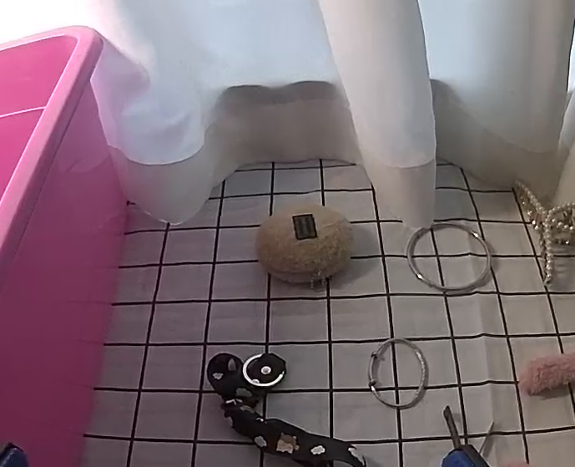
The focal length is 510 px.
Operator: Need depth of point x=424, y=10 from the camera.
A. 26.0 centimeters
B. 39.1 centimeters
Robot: B.
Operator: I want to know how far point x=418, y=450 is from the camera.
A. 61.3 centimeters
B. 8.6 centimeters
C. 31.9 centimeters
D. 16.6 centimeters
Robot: C.
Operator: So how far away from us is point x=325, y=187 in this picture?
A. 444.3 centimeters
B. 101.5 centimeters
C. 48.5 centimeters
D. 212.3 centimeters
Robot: C.
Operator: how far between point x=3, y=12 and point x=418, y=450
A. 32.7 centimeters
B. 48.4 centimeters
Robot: B.
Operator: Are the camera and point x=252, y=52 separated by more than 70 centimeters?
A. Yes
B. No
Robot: B.
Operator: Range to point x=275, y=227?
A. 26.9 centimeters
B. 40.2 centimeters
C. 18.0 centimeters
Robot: B.
